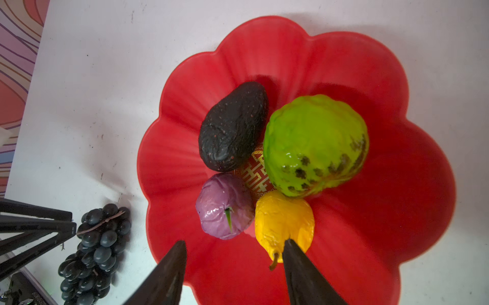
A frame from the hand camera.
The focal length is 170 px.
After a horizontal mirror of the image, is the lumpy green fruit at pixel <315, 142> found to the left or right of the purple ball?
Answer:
left
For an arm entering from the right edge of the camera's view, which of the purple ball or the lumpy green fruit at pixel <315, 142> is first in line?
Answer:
the lumpy green fruit
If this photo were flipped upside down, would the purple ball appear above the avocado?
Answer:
yes
